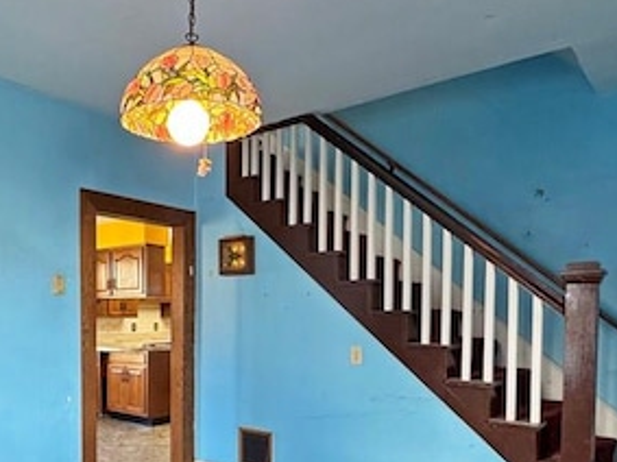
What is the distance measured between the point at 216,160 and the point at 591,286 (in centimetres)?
257

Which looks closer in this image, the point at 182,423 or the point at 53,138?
the point at 53,138

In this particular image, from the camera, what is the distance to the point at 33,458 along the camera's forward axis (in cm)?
292

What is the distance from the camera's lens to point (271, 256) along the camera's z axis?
4.08 m

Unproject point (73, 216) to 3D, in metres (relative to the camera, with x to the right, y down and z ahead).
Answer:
(-1.49, -0.09, 3.38)

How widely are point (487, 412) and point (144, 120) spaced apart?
2448 millimetres

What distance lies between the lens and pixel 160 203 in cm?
405

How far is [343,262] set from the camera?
384cm

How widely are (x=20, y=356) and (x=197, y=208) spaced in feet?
6.15

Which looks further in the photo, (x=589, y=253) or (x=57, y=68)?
(x=589, y=253)

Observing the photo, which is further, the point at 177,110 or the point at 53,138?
the point at 53,138

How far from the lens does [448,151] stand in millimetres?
4401

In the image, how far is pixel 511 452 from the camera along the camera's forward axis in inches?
122

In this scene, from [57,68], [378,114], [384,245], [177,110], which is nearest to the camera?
[177,110]

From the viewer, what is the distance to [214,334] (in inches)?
166

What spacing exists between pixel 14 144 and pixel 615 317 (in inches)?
144

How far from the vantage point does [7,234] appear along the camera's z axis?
298 centimetres

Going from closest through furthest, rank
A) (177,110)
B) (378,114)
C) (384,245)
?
1. (177,110)
2. (384,245)
3. (378,114)

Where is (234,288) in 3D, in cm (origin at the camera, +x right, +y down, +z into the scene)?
(-58, 45, 419)

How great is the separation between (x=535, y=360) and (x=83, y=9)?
106 inches

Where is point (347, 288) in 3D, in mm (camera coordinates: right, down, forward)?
(212, 399, 3728)

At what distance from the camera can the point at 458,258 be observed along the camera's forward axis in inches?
163

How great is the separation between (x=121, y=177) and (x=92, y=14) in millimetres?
1418
